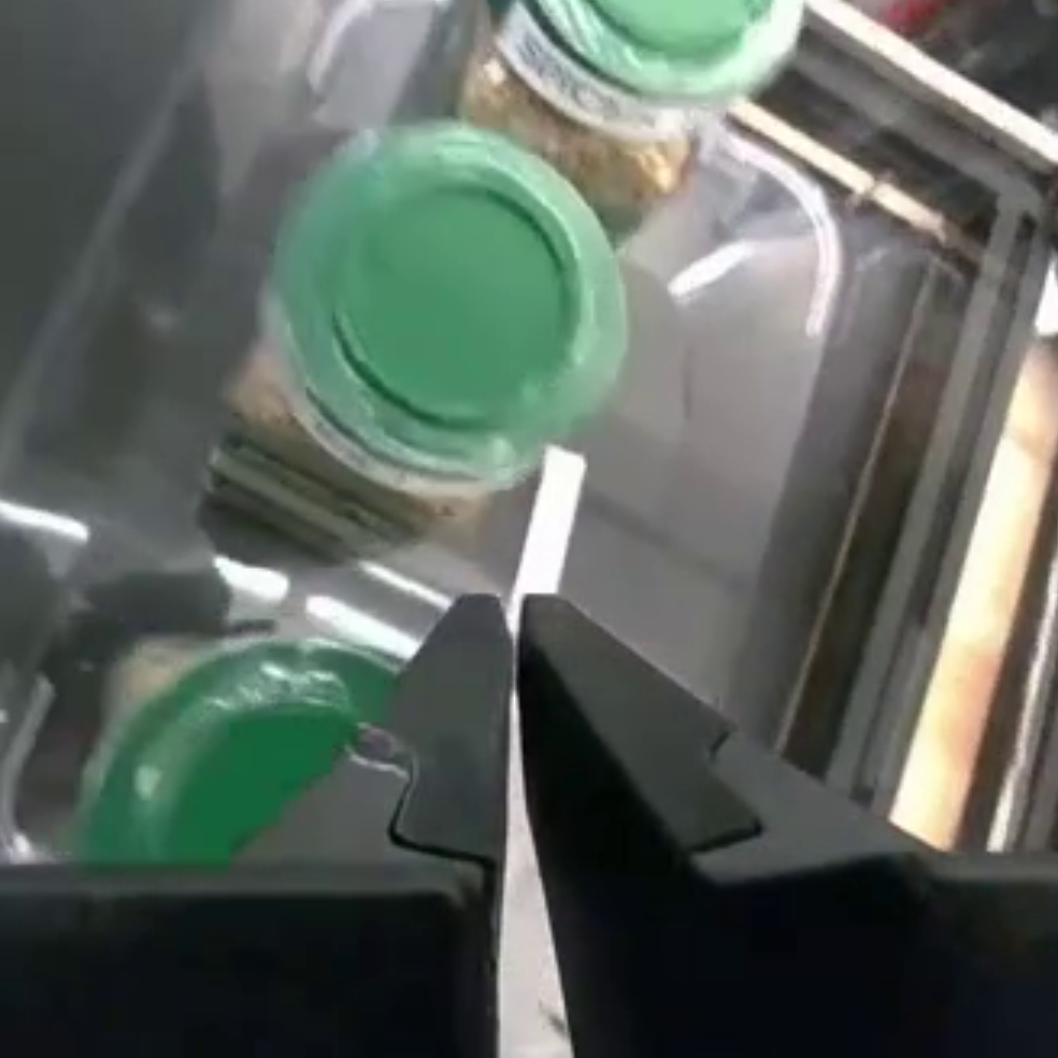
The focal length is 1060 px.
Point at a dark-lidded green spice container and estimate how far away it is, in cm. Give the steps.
Pixel: (633, 24)
Edge pixels: (469, 64), (775, 64)
Apparent span = 775 - 469 = 306 px
Physical span ≈ 4.5 cm
Distance = focal length · physical span / apparent span = 1060 · 4.5 / 306 = 15.6 cm
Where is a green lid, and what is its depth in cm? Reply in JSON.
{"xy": [446, 282], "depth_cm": 13.3}
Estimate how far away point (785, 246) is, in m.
0.278
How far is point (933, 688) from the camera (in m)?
0.265
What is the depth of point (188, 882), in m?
0.036
